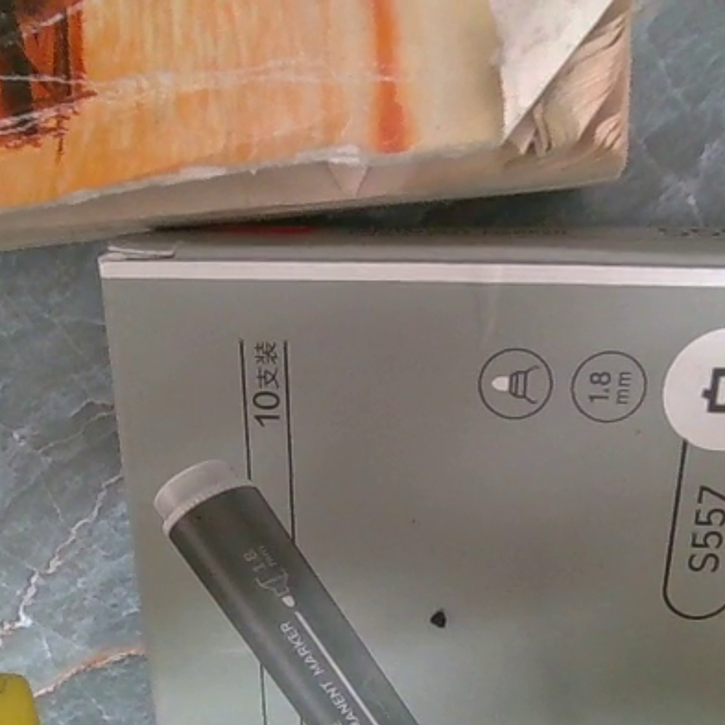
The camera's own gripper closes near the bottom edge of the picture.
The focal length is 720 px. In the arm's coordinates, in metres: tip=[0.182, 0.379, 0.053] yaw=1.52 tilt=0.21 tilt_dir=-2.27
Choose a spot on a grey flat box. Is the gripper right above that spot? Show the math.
Grey flat box: pixel (478, 552)
Spot straight below the gripper: (396, 707)
Gap right in the image ≈ 0.010 m
Gap up in the image ≈ 0.024 m
Image right, in the arm's axes = (cos(yaw), sin(yaw)) = (cos(1.52), sin(1.52)) = (0.051, 0.999)
Image up, in the arm's axes = (-sin(yaw), cos(yaw)) = (-0.999, 0.051)
Move = gap right × image right + gap up × image up = 0.010 × (0.051, 0.999) + 0.024 × (-0.999, 0.051) = (-0.023, 0.011) m
Goal = tip + move = (0.182, 0.379) + (-0.023, 0.011) = (0.159, 0.390) m
Length of the move = √((-0.023)² + 0.011²) = 0.025 m
Lined up (within 0.02 m)? 0.025 ≥ 0.02, so no
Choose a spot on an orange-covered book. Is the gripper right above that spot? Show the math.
Orange-covered book: pixel (165, 93)
Spot straight below the gripper: (396, 707)
Gap right in the image ≈ -0.027 m
Gap up in the image ≈ 0.075 m
Image right, in the arm's axes = (cos(yaw), sin(yaw)) = (cos(1.52), sin(1.52)) = (0.051, 0.999)
Image up, in the arm's axes = (-sin(yaw), cos(yaw)) = (-0.999, 0.051)
Move = gap right × image right + gap up × image up = -0.027 × (0.051, 0.999) + 0.075 × (-0.999, 0.051) = (-0.076, -0.023) m
Goal = tip + move = (0.182, 0.379) + (-0.076, -0.023) = (0.106, 0.356) m
Length of the move = √((-0.076)² + (-0.023)²) = 0.079 m
Lined up (within 0.02 m)? 0.079 ≥ 0.02, so no
